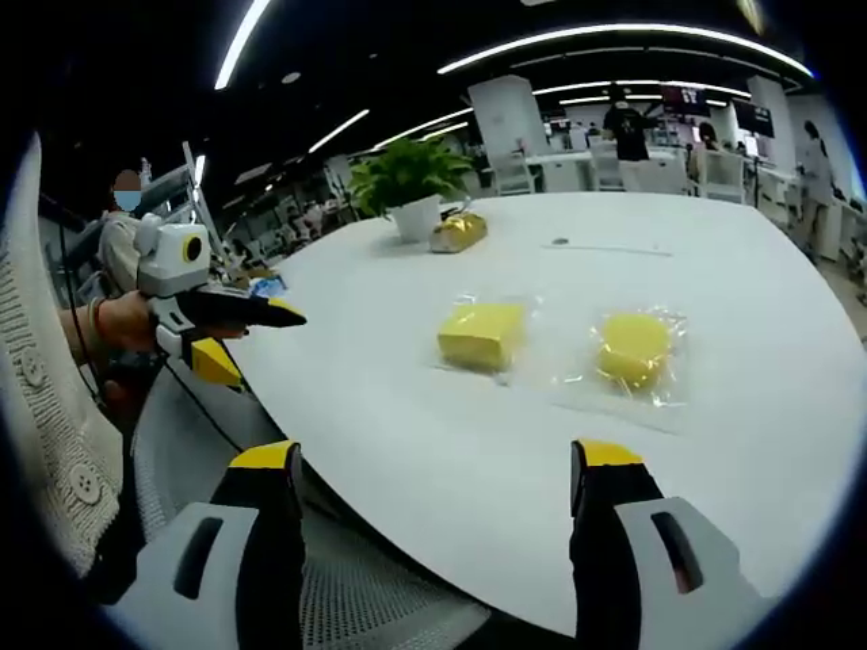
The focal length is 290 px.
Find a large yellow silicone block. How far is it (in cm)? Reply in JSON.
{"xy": [480, 337], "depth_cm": 30.5}
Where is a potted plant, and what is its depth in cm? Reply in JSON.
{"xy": [404, 182], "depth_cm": 72.4}
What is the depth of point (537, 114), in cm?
397.2
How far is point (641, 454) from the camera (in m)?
0.168
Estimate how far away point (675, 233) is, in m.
0.455
